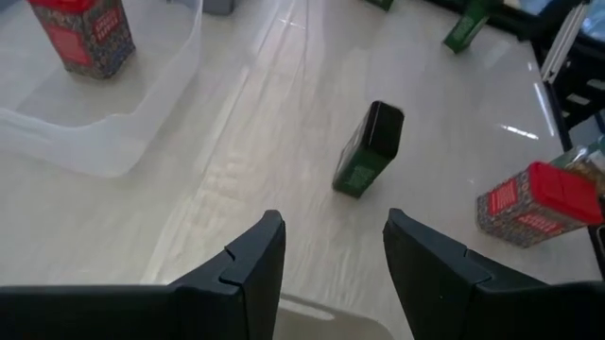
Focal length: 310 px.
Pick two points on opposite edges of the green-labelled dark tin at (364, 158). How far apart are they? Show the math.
Real span ≈ 9.8 cm
Endpoints: (343, 193), (397, 107)
Span in pixels = √((397 − 343)² + (193 − 107)²) = 102 px
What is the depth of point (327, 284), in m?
0.274
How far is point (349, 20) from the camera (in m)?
0.484
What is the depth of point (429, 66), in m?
0.473
